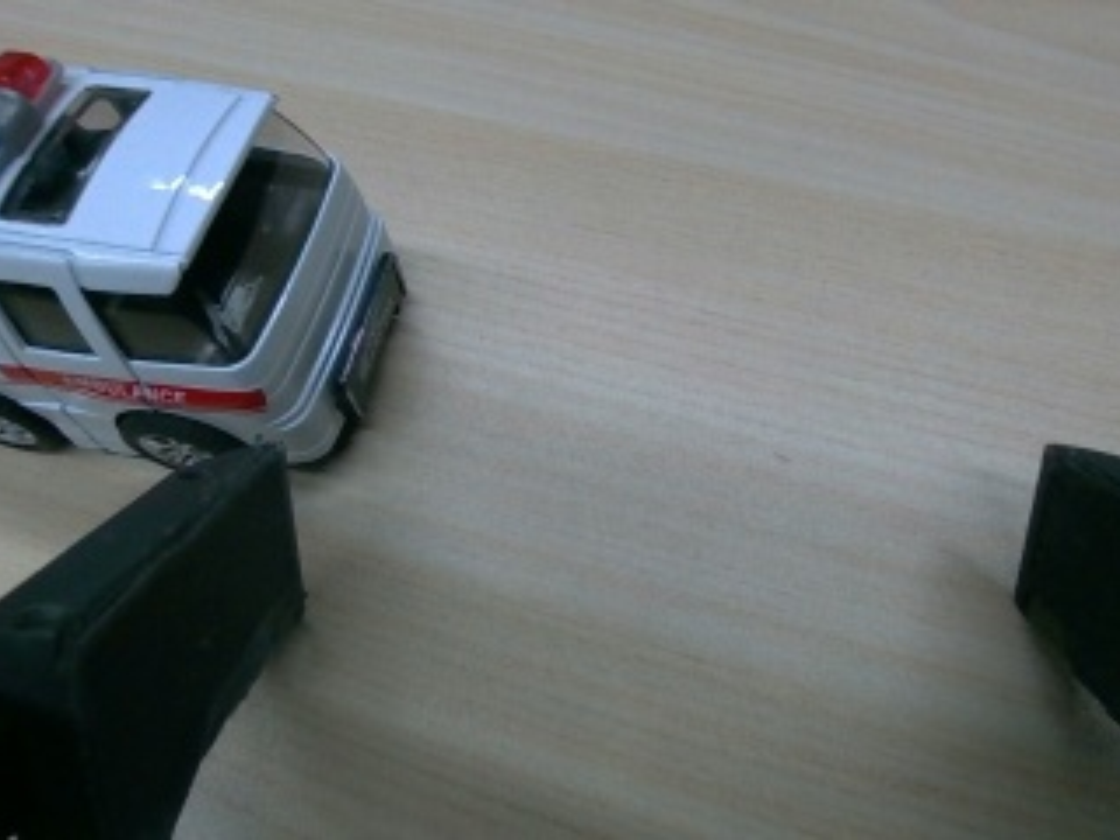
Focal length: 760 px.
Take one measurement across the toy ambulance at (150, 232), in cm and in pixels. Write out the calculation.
Real span ≈ 4.8 cm
Edges: (116, 448), (175, 79)
Span in pixels = sqrt((175 - 116)^2 + (448 - 79)^2) = 374 px
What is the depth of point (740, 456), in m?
0.107
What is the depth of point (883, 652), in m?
0.094
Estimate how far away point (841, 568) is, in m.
0.099
